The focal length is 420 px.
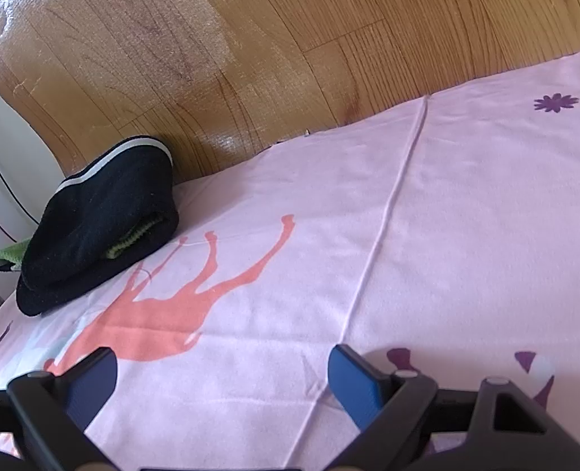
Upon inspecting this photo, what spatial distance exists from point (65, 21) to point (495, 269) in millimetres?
457

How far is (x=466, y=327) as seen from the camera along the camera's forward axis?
15.6 centimetres

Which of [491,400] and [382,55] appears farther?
[382,55]

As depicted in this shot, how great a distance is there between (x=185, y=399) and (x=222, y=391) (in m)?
0.020

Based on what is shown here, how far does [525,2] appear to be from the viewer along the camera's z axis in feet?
0.979

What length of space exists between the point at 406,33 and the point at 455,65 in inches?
2.18

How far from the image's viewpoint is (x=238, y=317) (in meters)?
0.214

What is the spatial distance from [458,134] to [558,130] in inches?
2.94

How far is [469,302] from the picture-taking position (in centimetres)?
16.4

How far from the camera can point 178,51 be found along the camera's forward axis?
0.388 m

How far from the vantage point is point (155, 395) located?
0.625 feet

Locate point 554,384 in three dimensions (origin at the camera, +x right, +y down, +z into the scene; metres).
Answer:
(0.094, 0.049, 0.118)

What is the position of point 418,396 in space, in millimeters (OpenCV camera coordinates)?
(28, 34, 82)

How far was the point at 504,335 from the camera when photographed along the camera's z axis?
0.145 m

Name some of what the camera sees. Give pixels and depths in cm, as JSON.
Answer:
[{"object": "headboard", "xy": [286, 4], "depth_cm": 34.7}]

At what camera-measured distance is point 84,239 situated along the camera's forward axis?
325 mm

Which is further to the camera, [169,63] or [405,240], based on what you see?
[169,63]

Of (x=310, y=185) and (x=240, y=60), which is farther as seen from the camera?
(x=240, y=60)
